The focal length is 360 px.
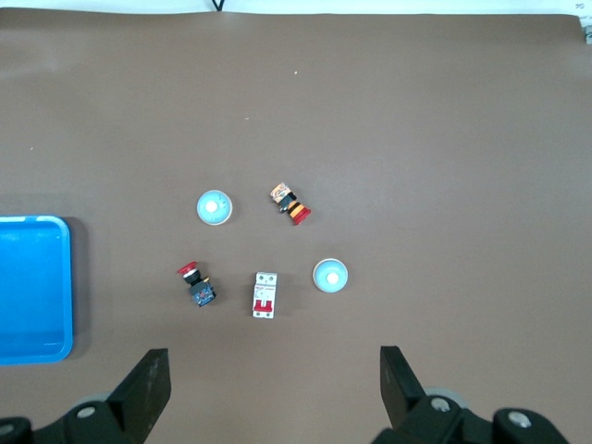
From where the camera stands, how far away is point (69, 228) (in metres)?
0.66

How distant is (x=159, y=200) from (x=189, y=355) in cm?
29.6

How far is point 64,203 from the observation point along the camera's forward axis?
26.09 inches

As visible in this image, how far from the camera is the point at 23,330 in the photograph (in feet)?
2.15

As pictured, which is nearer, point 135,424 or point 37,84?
point 135,424

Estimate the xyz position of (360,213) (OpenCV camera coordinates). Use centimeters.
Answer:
(11.8, -1.9, 68.1)

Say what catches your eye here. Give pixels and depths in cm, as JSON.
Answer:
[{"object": "blue tray", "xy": [32, 351], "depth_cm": 64.2}]

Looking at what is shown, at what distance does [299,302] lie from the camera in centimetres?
67.6

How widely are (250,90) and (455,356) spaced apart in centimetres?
64.3

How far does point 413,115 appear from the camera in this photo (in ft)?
2.25

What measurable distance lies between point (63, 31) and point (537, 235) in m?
0.98

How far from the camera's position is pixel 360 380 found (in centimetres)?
67.7

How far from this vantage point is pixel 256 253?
2.211ft

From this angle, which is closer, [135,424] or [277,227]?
[135,424]

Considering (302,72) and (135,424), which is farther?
(302,72)

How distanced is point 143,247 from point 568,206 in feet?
2.69

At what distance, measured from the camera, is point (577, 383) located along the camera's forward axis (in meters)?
0.69

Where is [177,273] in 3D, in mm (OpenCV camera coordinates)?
(-226, 94, 669)
